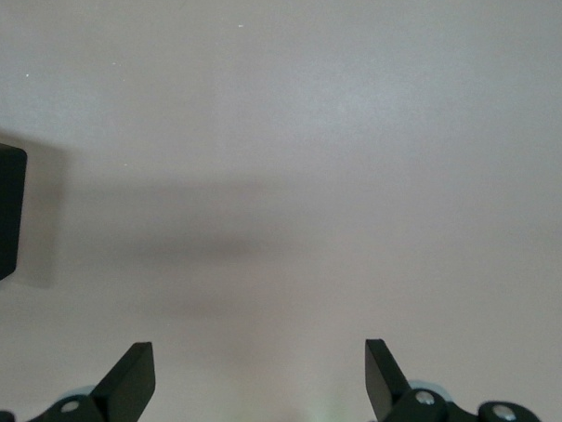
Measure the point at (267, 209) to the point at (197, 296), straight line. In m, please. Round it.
0.20 meters
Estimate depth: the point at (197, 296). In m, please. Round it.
0.63 meters
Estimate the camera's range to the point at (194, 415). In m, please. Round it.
0.68 meters
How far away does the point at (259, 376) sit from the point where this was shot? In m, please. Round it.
0.66 meters
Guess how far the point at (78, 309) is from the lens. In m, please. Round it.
0.64 meters
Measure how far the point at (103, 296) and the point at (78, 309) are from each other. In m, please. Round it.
0.05 meters
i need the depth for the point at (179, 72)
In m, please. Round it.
0.55 meters
